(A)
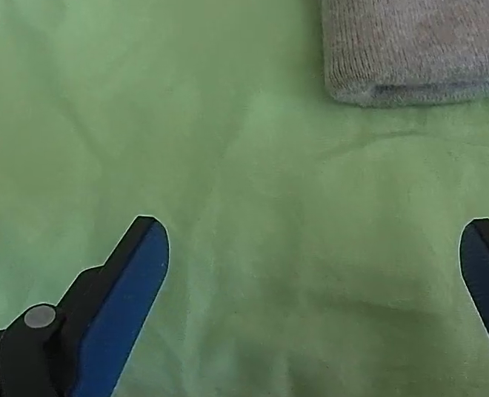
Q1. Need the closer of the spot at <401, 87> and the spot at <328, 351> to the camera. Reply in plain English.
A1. The spot at <401, 87> and the spot at <328, 351> differ in depth, and the closer of them is the spot at <328, 351>.

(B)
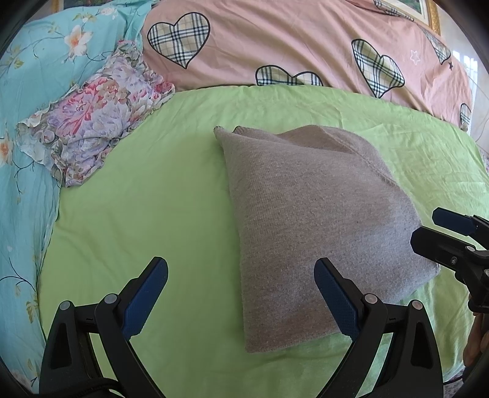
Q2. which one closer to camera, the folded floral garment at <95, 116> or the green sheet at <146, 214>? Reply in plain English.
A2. Comparing how far the folded floral garment at <95, 116> and the green sheet at <146, 214> are from the camera, the nearer is the green sheet.

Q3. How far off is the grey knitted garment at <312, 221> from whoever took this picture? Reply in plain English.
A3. Seen from the camera, the grey knitted garment at <312, 221> lies at a depth of 153 mm.

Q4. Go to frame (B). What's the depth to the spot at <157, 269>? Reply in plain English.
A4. The spot at <157, 269> sits 94 mm from the camera.

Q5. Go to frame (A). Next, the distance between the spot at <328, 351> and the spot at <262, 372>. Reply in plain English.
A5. The vector from the spot at <328, 351> to the spot at <262, 372> has a length of 21 mm.

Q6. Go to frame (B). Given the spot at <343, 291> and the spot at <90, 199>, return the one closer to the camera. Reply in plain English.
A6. In the comparison between the spot at <343, 291> and the spot at <90, 199>, the closer to the camera is the spot at <343, 291>.

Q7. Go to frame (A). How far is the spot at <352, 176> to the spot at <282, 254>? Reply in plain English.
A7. From the spot at <352, 176> to the spot at <282, 254> it is 36 mm.

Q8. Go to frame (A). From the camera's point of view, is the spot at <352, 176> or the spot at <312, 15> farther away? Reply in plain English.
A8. Of the spot at <312, 15> and the spot at <352, 176>, the more remote from the camera is the spot at <312, 15>.

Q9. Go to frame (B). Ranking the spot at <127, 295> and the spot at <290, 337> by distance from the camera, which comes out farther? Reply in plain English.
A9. Of the spot at <127, 295> and the spot at <290, 337>, the camera is farther from the spot at <290, 337>.

